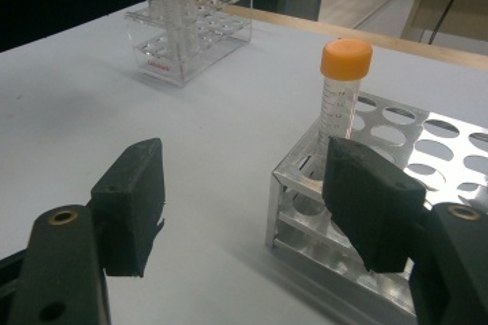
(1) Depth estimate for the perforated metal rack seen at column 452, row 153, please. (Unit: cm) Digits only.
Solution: 15.8
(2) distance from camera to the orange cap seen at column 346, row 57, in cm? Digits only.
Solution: 12.5
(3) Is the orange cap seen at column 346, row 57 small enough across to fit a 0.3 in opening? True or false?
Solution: false
